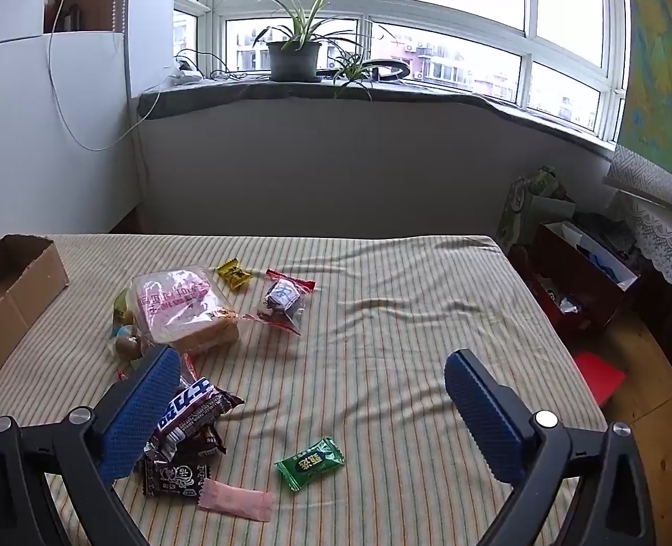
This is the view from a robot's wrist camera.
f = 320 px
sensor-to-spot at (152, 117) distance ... 67.4 centimeters.
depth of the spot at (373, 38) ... 117.5 centimeters.
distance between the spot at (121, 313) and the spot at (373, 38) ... 149.5 centimeters.
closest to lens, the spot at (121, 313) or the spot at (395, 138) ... The spot at (121, 313).
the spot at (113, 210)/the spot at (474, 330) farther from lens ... The spot at (113, 210).
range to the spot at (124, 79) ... 59.3 centimeters.
